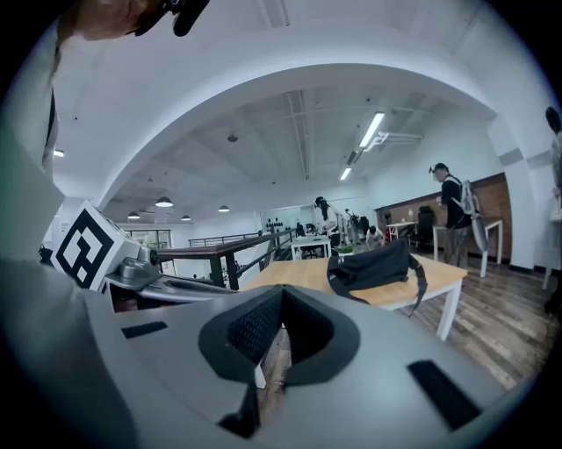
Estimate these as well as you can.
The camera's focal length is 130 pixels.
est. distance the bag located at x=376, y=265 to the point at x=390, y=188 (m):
4.8
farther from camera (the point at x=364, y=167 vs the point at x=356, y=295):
point at x=364, y=167
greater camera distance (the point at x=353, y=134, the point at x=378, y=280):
point at x=353, y=134
